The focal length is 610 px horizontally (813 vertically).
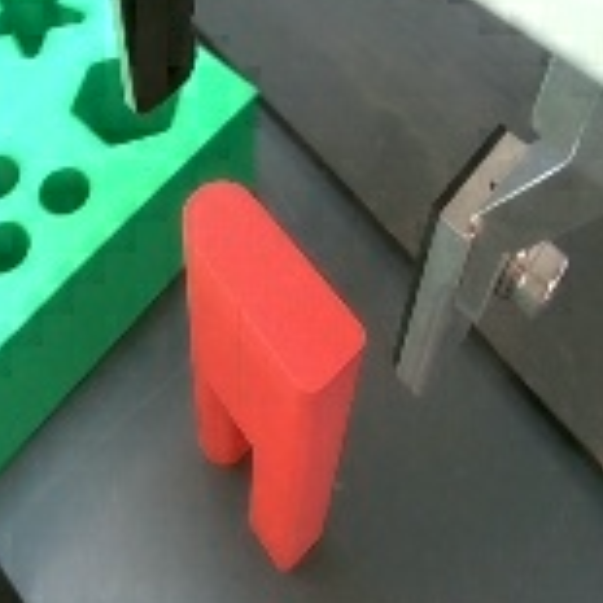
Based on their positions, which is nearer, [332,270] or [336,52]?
[332,270]

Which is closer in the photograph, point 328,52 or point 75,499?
point 75,499

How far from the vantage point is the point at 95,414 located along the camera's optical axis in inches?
10.12

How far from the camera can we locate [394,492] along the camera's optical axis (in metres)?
0.255

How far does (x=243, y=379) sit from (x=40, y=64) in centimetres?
18.2

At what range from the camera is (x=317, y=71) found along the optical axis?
33.4 cm

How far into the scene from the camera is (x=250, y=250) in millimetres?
176

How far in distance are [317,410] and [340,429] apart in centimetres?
2.6

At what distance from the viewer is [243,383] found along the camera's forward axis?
18.4 centimetres

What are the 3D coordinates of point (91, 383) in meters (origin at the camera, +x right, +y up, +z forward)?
(-0.094, -0.027, 0.264)

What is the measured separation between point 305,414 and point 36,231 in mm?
138

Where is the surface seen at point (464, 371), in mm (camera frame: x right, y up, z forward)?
(75, -24, 286)

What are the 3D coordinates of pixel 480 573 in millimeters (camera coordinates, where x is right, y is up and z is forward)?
(70, -80, 242)

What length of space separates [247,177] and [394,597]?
166 millimetres

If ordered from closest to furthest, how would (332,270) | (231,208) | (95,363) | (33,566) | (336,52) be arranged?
(231,208) < (33,566) < (95,363) < (332,270) < (336,52)

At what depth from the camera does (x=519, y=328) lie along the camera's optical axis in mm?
278

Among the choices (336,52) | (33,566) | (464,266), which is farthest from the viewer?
(336,52)

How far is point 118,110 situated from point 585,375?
0.785 ft

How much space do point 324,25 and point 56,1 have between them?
0.149m

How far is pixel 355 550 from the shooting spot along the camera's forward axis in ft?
0.792

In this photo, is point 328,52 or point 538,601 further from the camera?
point 328,52

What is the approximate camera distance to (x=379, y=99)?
31.5 centimetres

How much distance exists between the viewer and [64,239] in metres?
0.236
